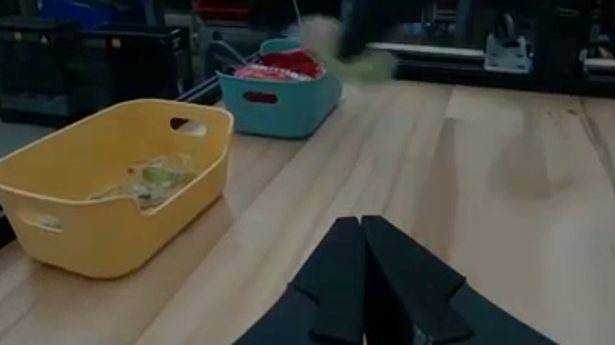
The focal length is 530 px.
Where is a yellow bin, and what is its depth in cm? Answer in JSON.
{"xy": [96, 237], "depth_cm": 28.9}
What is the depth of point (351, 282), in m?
0.075
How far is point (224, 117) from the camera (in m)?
0.385
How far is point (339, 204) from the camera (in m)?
0.386
